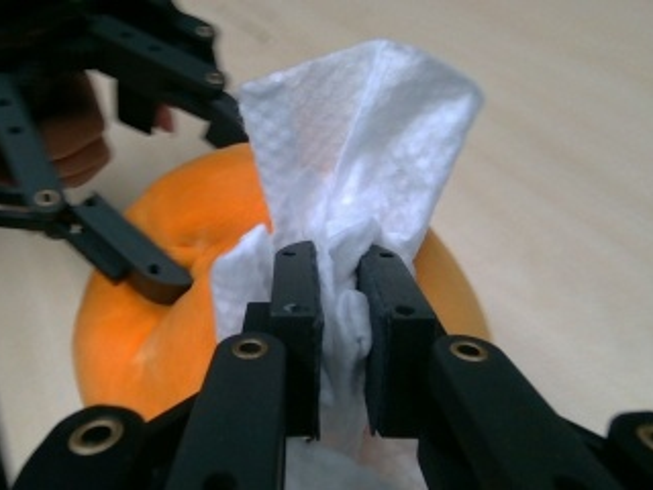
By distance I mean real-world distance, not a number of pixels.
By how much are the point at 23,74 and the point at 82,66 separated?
0.86 inches

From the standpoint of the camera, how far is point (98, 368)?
0.11m

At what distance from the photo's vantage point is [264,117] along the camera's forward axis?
113 mm

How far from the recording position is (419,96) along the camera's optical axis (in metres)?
0.11

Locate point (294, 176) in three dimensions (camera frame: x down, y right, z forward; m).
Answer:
(-0.017, -0.008, 0.113)

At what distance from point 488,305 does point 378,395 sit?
14.6 centimetres

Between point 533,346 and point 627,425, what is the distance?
147 mm

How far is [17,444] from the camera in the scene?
0.18 meters

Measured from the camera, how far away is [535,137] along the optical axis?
27.0 centimetres

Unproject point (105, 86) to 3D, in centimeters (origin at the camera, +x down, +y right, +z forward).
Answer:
(-12.8, -17.9, 34.4)

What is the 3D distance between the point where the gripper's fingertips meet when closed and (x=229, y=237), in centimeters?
2.6

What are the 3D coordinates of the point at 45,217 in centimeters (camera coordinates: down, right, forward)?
(-0.8, -8.0, 12.0)

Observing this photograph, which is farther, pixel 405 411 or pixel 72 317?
pixel 72 317

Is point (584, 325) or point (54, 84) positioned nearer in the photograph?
point (54, 84)

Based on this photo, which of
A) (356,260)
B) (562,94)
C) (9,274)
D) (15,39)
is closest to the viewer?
(356,260)

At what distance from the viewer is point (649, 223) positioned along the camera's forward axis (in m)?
0.23

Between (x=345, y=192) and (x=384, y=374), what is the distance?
0.05 metres

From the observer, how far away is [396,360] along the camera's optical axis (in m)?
0.07

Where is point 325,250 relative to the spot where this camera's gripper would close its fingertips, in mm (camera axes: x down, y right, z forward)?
(-5, 0, -16)

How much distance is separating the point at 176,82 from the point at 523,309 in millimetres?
174

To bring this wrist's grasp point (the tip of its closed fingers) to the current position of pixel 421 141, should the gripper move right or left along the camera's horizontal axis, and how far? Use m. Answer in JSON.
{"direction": "right", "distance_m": 0.024}

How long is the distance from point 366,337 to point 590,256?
180 mm

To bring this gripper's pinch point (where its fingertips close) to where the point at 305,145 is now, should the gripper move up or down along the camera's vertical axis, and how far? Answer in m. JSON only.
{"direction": "up", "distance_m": 0.032}

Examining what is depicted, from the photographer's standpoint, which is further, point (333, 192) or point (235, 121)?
point (235, 121)

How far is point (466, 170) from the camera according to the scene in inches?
10.16

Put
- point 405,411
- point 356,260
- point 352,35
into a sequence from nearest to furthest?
1. point 405,411
2. point 356,260
3. point 352,35

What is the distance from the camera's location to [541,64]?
0.31 m
